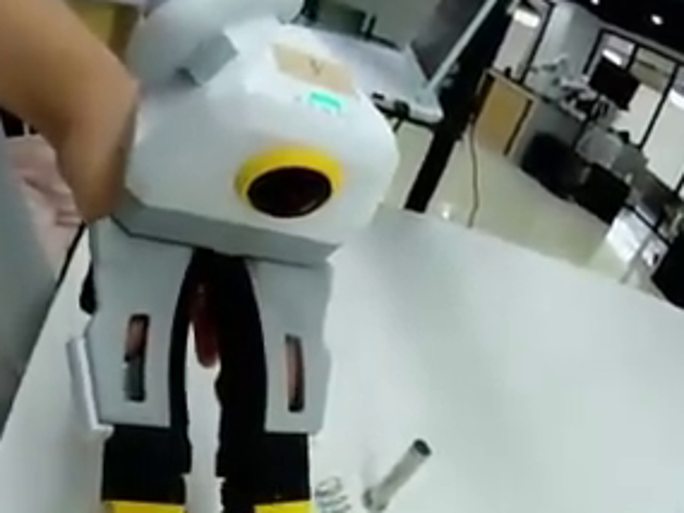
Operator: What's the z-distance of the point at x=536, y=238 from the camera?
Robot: About 134 in from the camera.
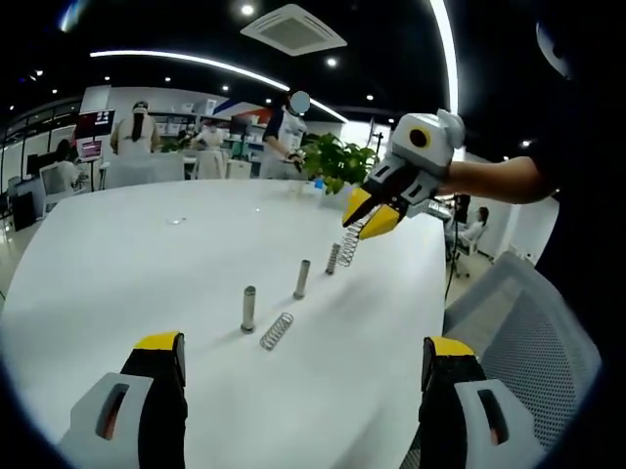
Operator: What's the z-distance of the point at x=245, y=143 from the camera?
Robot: About 143 in from the camera.
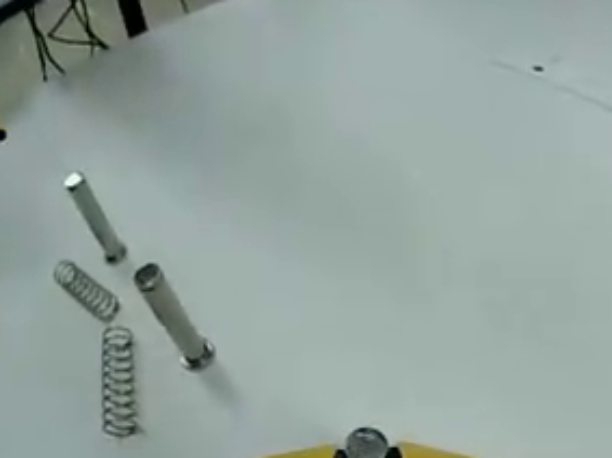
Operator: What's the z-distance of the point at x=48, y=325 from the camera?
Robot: About 9 in from the camera.
